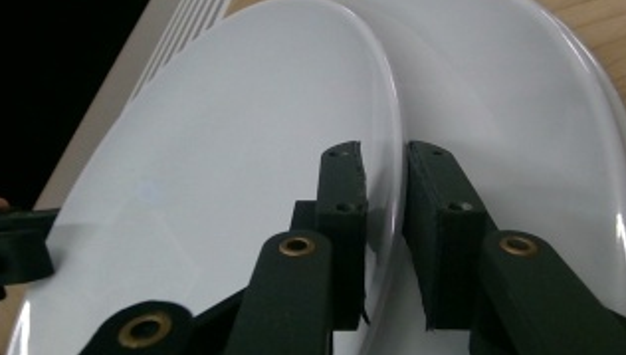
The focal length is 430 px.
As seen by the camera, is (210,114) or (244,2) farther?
(244,2)

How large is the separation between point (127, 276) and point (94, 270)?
0.73 inches

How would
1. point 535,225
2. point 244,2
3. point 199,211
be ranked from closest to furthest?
point 535,225, point 199,211, point 244,2

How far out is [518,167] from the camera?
9.1 cm

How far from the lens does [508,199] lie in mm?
90

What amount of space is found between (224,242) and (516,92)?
5.05 inches

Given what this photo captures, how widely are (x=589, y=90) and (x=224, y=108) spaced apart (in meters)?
0.16

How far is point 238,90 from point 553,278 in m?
0.17

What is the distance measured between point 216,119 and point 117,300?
9.1 centimetres

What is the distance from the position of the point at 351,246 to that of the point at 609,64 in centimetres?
8.0

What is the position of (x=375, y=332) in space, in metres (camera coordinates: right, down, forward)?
(0.013, 0.032, 0.090)

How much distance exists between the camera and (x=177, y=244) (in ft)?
0.66

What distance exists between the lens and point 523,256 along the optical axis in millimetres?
65

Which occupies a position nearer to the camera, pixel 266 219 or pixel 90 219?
pixel 266 219

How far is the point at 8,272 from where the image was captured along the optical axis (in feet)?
0.69

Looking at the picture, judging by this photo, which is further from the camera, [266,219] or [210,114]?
[210,114]

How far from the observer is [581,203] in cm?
7.9

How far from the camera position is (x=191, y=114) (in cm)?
21.9

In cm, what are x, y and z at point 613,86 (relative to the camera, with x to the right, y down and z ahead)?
(7.0, -2.1, 9.4)

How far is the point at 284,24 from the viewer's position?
184 millimetres

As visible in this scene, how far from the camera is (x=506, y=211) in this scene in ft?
0.29

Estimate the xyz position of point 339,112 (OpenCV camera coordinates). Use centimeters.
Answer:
(1.0, -2.5, 16.1)

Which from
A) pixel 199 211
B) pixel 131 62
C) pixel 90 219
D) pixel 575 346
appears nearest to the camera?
pixel 575 346
